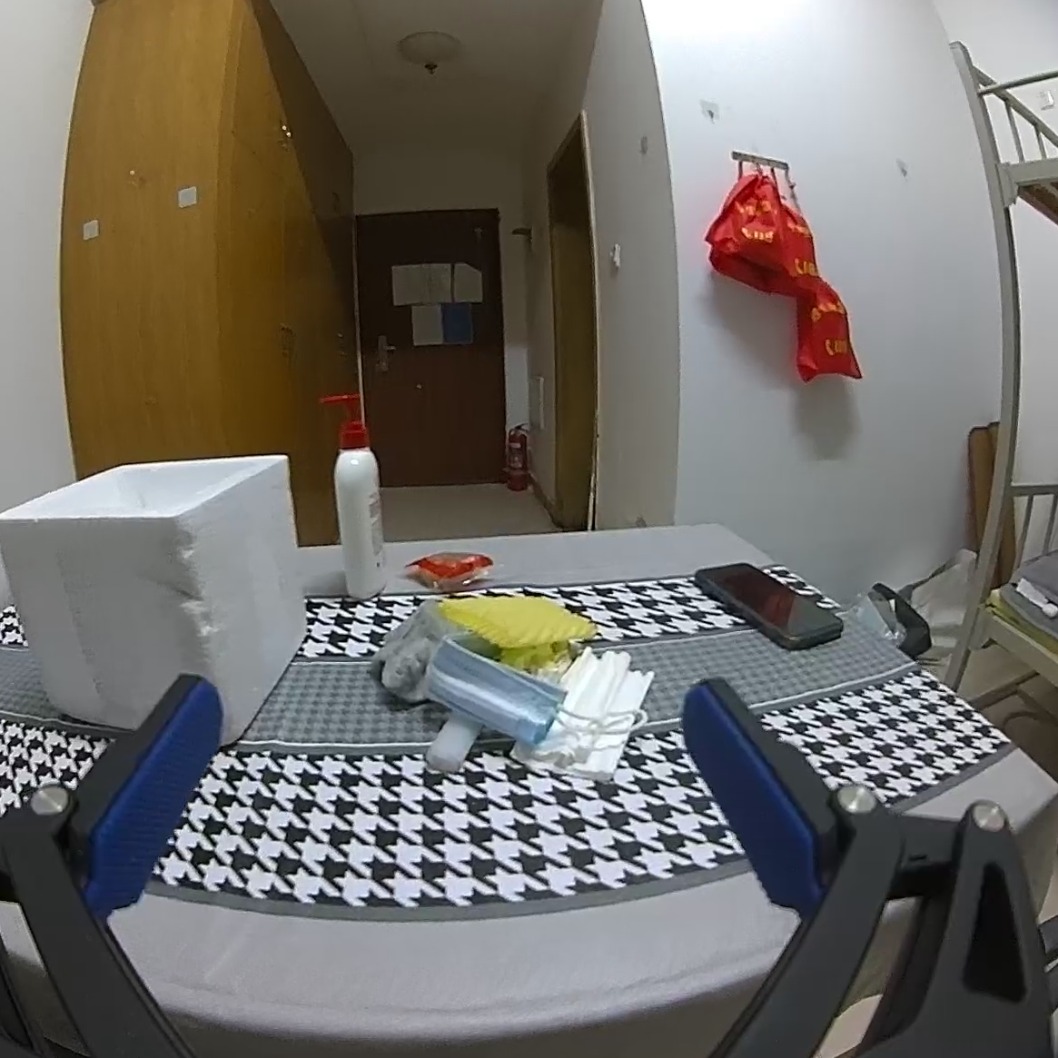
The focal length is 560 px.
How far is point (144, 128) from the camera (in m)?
1.210
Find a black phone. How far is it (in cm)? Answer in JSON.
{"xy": [768, 604], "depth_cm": 45.1}
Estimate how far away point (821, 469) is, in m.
1.434
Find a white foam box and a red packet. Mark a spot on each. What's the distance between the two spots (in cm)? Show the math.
White foam box: pixel (151, 584), depth ≈ 28.8 cm
Red packet: pixel (450, 568), depth ≈ 55.6 cm
Offset in the image plane ≈ 17.4 cm
Depth offset = 55.6 − 28.8 = 26.8 cm
Total distance = √(offset in the image plane² + depth offset²) = √(17.4² + 26.8²) = 32.0 cm
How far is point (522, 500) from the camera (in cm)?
370.6
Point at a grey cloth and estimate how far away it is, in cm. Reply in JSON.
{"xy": [405, 661], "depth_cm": 36.9}
